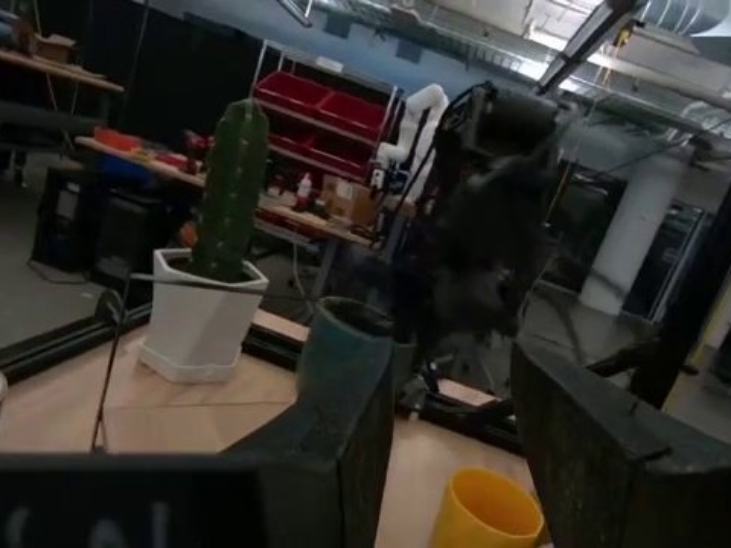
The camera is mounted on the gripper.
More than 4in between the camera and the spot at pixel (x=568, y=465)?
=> No.
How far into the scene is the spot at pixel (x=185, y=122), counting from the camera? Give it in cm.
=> I'd estimate 363.4cm.
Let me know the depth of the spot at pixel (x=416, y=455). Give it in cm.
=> The spot at pixel (x=416, y=455) sits about 62.5cm away.
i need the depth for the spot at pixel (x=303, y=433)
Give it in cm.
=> Around 6.5cm.
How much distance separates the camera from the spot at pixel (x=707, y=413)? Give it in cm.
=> Depth: 344.8cm.
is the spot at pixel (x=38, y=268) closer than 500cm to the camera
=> Yes.
